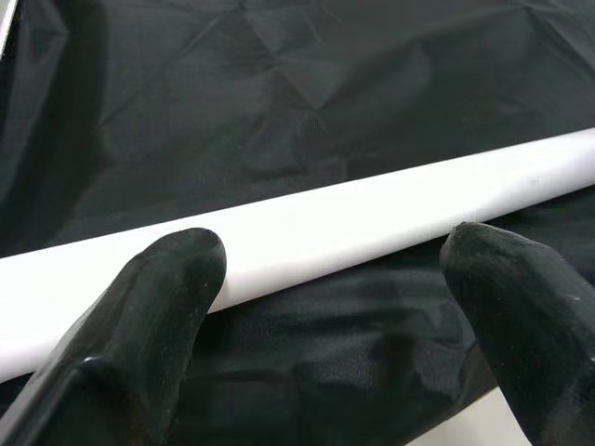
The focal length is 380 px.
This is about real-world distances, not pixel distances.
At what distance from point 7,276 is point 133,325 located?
0.07 meters

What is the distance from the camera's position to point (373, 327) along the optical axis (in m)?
0.13

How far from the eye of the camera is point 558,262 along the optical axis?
0.234 feet

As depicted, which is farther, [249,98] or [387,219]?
[249,98]

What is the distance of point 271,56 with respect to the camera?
0.657 ft

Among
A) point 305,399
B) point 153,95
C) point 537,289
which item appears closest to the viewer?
point 537,289

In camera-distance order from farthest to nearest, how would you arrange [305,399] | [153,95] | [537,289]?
[153,95] > [305,399] > [537,289]

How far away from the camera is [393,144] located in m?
0.18

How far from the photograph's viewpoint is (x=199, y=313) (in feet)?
0.27

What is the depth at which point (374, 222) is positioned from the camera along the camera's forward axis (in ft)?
0.42

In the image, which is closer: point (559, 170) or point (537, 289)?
point (537, 289)

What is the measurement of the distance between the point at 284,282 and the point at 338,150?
0.248ft

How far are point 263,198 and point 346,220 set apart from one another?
39 mm

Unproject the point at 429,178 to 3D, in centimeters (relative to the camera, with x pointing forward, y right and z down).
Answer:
(14.4, 4.8, -1.6)

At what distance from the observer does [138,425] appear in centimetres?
6.1

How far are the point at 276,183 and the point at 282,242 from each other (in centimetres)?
4.4

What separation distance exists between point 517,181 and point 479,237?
3.22 inches

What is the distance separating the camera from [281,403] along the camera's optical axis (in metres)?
0.12

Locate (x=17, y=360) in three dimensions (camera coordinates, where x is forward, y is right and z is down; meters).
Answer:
(0.095, -0.072, 0.035)

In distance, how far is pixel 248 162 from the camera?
15.8cm

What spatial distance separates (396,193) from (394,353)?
0.06 meters

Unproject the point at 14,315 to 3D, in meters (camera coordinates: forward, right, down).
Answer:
(0.095, -0.073, 0.024)
